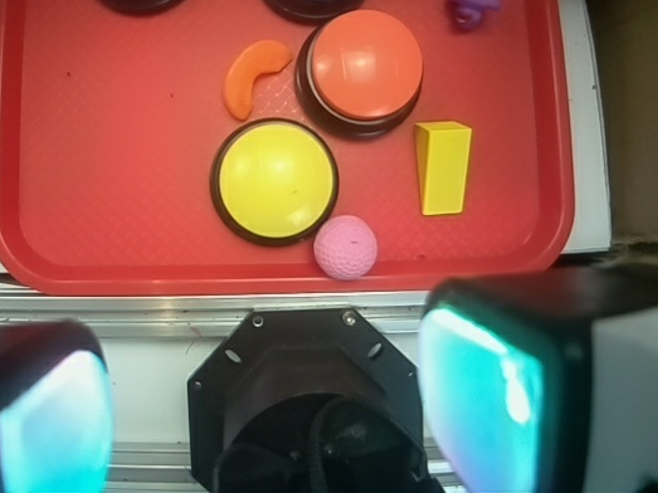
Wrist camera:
### To get the yellow button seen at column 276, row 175 over to the red tray seen at column 110, row 122, would it have to go right or left in the image?
Left

### Please say whether the yellow button is too wide for gripper fingers that open to 0.037 m.
Yes

